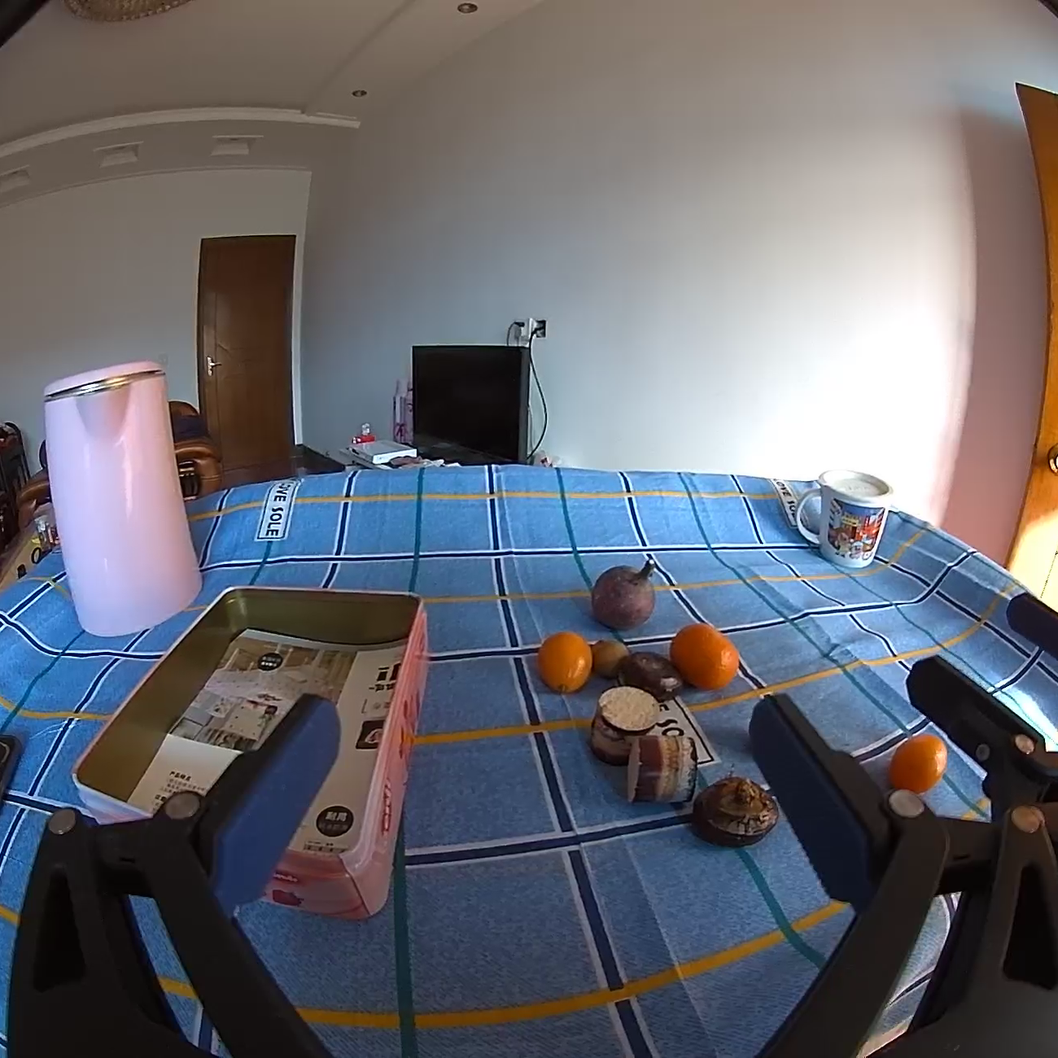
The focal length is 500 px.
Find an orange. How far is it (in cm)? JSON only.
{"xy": [703, 655], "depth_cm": 29.7}
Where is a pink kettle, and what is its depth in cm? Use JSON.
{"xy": [120, 490], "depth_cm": 28.1}
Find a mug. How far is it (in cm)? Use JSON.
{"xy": [852, 501], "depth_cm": 48.1}
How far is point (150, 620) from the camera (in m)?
0.319
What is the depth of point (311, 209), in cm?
323.2
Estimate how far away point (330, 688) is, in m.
0.287
